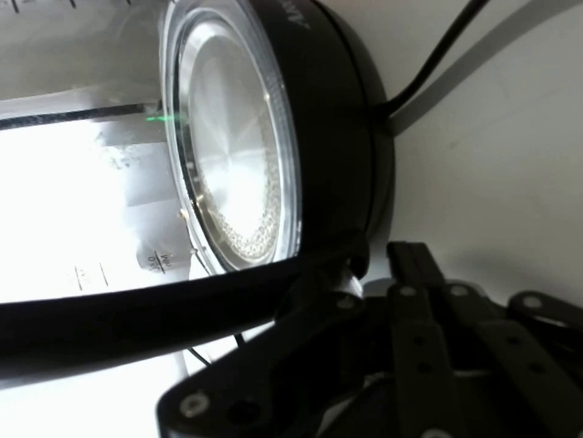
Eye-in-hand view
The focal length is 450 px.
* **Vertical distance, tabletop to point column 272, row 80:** 6 cm
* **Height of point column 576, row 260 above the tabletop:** 0 cm
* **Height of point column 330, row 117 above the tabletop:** 4 cm
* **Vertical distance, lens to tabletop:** 13 cm
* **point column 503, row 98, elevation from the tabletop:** 0 cm
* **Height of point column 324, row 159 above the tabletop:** 4 cm
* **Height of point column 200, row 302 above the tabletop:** 10 cm
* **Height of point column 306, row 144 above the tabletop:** 5 cm
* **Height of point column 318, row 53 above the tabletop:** 4 cm
